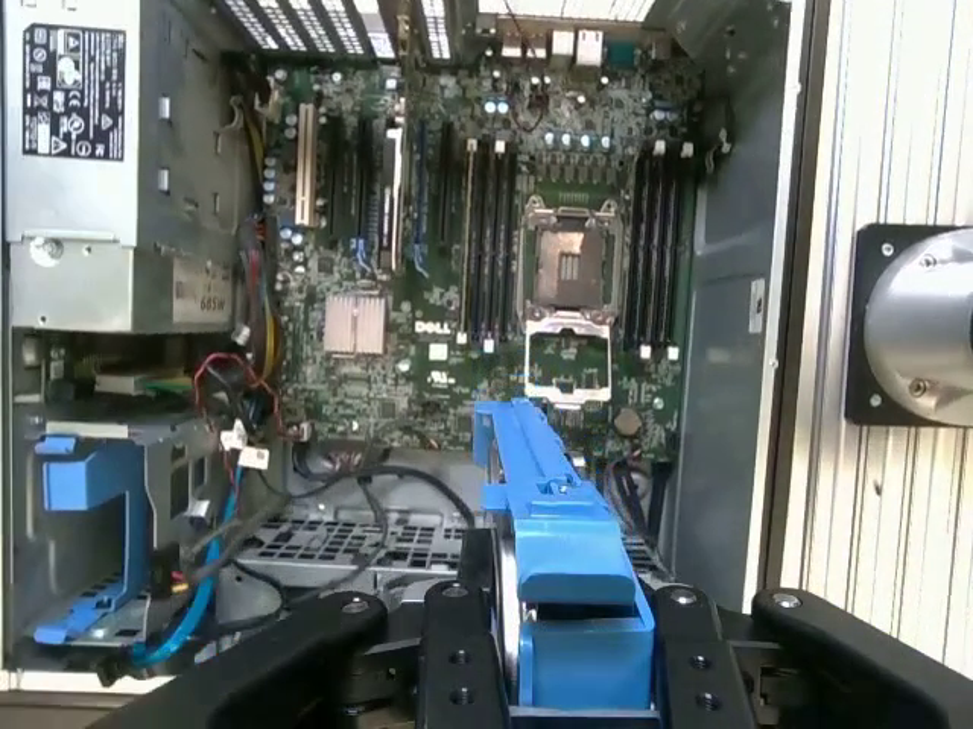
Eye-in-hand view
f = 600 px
What are the coordinates, in millimetres, of the blue bracket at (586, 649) in a camera-centered frame with axes x right, y down, z forward?
(16, 45, 98)
